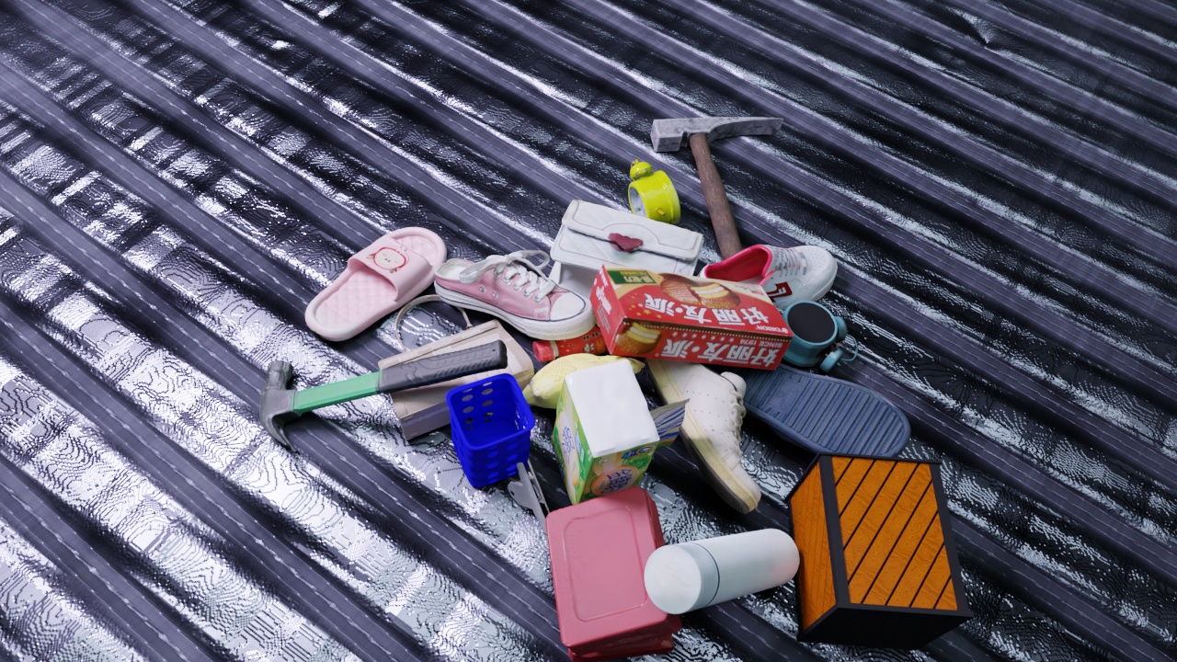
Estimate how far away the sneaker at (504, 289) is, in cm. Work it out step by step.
Edges: (442, 263), (594, 324)
True size parallel to the image plane ≈ 21.4 cm
Size in pixels = √((594 − 442)² + (324 − 263)²) = 164 px
Focal length ≈ 840 px
Depth = focal length × true size ÷ size in pixels = 840 × 21.4 ÷ 164 = 109.6 cm
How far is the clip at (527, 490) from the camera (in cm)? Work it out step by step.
Edges: (520, 462), (545, 528)
True size parallel to the image plane ≈ 8.2 cm
Size in pixels = √((545 − 520)² + (528 − 462)²) = 71 px
Depth = focal length × true size ÷ size in pixels = 840 × 8.2 ÷ 71 = 97.0 cm
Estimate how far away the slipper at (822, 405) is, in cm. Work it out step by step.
Edges: (744, 393), (910, 437)
True size parallel to the image plane ≈ 22.0 cm
Size in pixels = √((910 − 744)² + (437 − 393)²) = 172 px
Depth = focal length × true size ÷ size in pixels = 840 × 22.0 ÷ 172 = 107.4 cm
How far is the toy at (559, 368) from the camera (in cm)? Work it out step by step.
Edges: (531, 405), (637, 359)
True size parallel to the image plane ≈ 14.2 cm
Size in pixels = √((637 − 531)² + (405 − 359)²) = 116 px
Depth = focal length × true size ÷ size in pixels = 840 × 14.2 ÷ 116 = 102.8 cm
